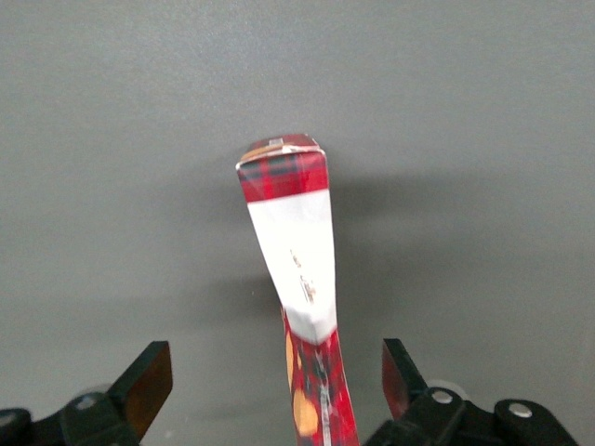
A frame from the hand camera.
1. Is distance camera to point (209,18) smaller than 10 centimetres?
nope
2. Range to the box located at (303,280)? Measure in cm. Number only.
17.9
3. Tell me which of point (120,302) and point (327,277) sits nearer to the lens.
point (327,277)
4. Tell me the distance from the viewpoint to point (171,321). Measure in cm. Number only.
29.9
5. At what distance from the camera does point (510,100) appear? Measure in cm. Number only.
25.4
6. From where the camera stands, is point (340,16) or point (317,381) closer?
point (317,381)
